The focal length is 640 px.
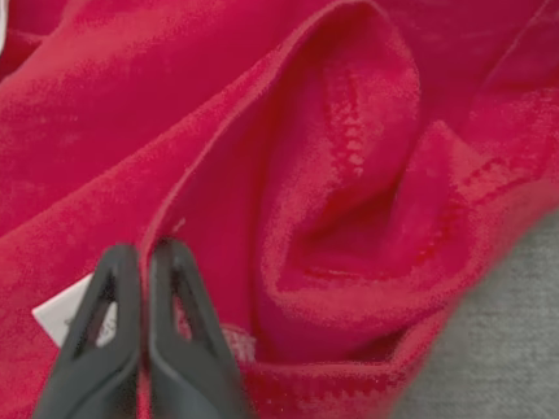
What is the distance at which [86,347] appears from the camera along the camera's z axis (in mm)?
79

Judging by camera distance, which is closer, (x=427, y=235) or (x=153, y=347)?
(x=153, y=347)

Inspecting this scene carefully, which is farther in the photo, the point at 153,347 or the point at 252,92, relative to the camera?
the point at 252,92

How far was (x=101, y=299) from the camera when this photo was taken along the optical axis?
0.283 feet

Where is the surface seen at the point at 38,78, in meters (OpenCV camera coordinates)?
(-0.049, -0.027, 0.125)

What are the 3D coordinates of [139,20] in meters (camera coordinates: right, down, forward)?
(-0.028, -0.038, 0.125)

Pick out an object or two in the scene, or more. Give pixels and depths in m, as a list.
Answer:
- red garment (214,11): 0.123 m

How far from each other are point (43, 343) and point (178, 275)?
0.173 feet

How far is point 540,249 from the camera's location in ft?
0.443

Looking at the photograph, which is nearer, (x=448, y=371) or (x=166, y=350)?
(x=166, y=350)

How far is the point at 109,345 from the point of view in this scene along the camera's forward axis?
77mm

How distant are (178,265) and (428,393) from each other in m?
0.061

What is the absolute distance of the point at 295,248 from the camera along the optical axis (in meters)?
0.126

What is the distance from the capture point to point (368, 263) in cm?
12.9

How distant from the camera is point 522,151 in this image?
5.11 inches

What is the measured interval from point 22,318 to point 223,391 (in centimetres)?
7.0

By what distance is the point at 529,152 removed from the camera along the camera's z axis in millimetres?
130

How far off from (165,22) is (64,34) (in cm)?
2.4
